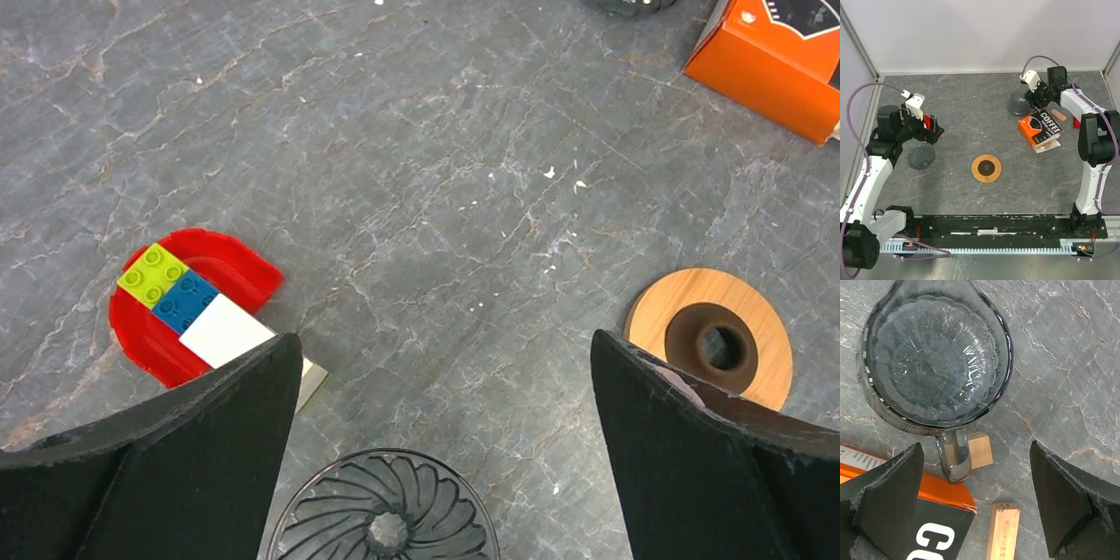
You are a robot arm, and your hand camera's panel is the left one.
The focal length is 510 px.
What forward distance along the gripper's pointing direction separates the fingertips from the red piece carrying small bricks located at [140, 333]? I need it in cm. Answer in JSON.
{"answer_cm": 9.2}
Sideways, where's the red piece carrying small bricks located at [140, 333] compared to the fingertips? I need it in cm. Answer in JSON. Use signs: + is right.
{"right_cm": -18.8}
